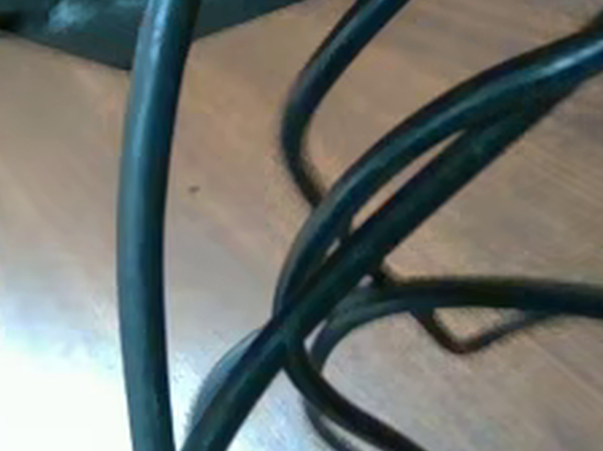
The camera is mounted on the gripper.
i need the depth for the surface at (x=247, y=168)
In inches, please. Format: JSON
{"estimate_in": 15.1}
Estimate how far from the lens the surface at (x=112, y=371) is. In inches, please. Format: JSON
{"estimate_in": 14.4}
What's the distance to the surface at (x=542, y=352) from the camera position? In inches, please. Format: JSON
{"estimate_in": 10.5}
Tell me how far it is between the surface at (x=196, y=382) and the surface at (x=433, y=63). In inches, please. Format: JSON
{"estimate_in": 6.1}
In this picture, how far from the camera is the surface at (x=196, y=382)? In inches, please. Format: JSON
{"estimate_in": 13.2}
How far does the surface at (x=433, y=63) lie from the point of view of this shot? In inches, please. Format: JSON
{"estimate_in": 13.9}
